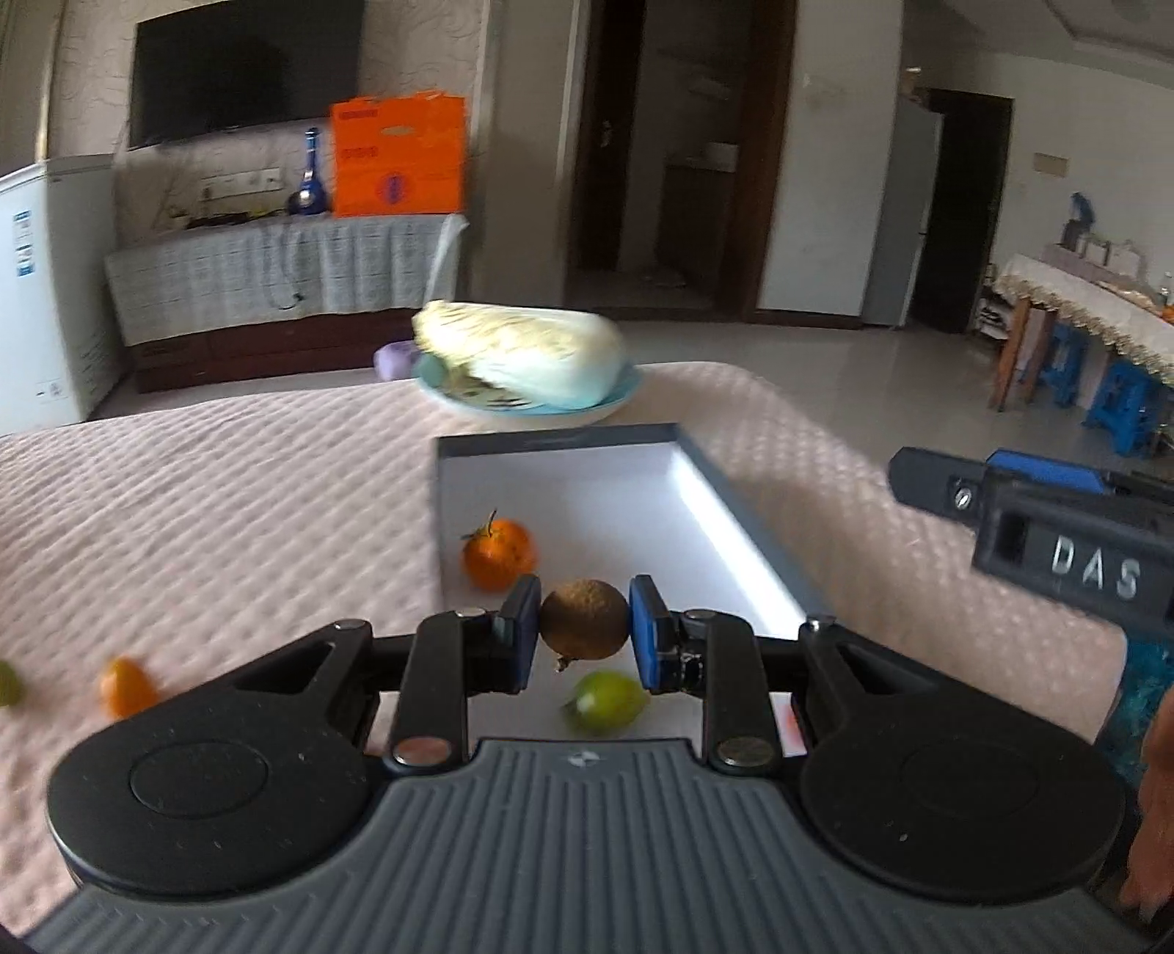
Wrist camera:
If the cabbage were perfectly sharp in this shot, would any blur on the small brown fruit at <585, 614> come from it being in front of the focus or behind the focus? In front of the focus
Which one is the better candidate to cover up the other by being placed over it, the box at <397, 150> or the cabbage? The box
Rejecting the object shown lower in the frame, which of the cabbage or the small brown fruit at <585, 614> would be chosen? The cabbage
If the robot turns its camera a little to the right, does the box at <397, 150> move toward the middle of the view? No
If a list named the cabbage as the compact one and the box at <397, 150> as the bulky one, would the list contain an error? No
